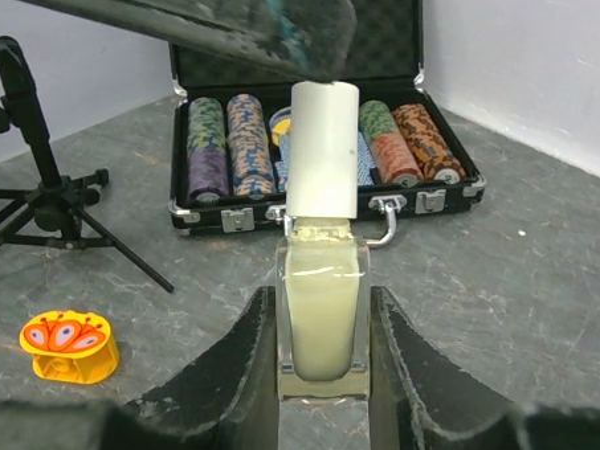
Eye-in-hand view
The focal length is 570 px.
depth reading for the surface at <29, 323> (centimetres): 42.0
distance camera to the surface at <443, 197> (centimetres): 53.6
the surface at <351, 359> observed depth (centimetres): 11.9
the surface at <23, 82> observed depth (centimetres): 41.0
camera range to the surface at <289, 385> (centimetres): 12.2
